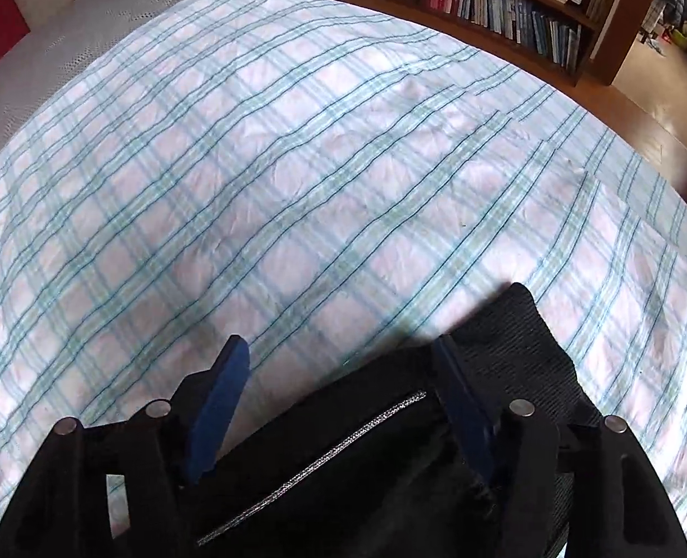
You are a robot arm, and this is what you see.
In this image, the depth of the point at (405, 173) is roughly 15.5 cm.
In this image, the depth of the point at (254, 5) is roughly 20.4 cm.
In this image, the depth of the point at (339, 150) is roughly 16.2 cm.
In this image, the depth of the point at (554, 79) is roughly 110.6 cm.
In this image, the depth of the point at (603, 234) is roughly 14.1 cm.
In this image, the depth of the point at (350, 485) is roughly 11.7 cm.
